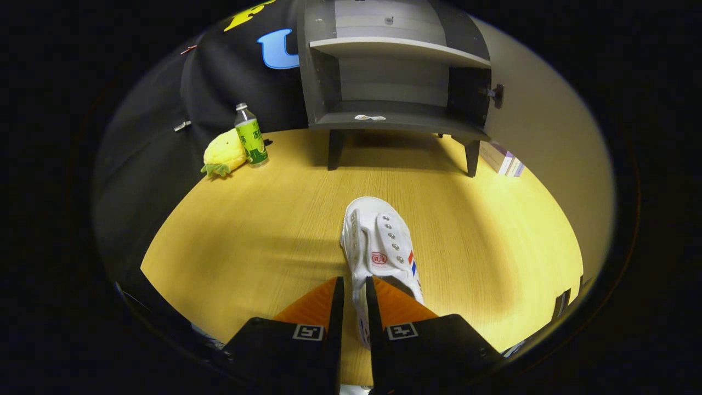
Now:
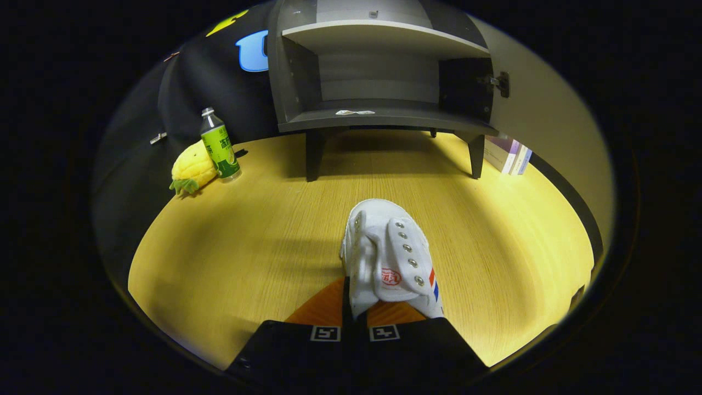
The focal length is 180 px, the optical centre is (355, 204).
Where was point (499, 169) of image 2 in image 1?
[496, 170]
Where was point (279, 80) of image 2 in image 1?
[309, 88]
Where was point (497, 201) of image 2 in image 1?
[487, 197]
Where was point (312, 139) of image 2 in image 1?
[335, 136]
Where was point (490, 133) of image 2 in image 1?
[483, 139]
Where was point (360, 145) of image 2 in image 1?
[374, 141]
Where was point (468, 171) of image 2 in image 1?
[465, 170]
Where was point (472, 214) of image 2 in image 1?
[460, 205]
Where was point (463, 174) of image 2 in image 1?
[460, 172]
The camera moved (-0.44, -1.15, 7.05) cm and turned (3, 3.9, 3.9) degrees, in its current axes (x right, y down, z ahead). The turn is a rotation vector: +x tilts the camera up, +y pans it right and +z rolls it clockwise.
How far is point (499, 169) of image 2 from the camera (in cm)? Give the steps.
In image 1: (496, 170)
Lens distortion: too large to triangulate
Estimated depth ≈ 33.0 cm
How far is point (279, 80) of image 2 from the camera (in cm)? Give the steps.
In image 1: (309, 88)
Lens distortion: too large to triangulate
Estimated depth ≈ 17.5 cm
